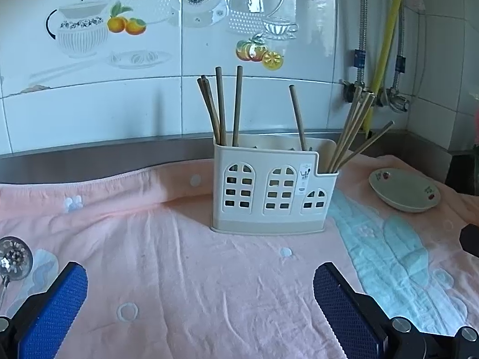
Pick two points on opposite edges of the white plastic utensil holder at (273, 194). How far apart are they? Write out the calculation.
Real size ≈ 15.6 cm
Opposite edges: (274, 234), (277, 135)
Size in the image = √((277 − 274)² + (234 − 135)²) = 99 px
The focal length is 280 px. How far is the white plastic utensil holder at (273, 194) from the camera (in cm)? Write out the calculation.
Distance = focal length × real size / size in the image = 280 × 15.6 / 99 = 44.1 cm
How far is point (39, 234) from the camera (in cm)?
40.2
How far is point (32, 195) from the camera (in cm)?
44.5
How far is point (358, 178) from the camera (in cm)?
58.1
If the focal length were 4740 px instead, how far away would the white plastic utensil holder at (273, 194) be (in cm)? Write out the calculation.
Distance = focal length × real size / size in the image = 4740 × 15.6 / 99 = 746.9 cm
